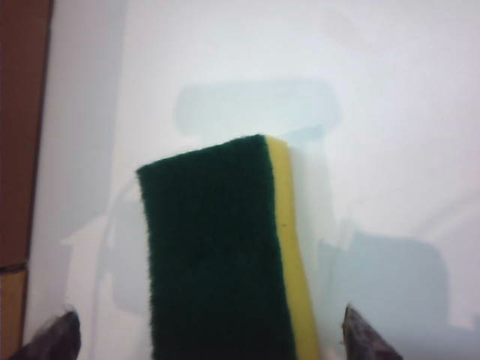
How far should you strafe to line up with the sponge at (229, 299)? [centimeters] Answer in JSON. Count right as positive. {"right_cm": 0.2}
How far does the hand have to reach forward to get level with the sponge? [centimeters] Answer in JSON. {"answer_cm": 3.4}
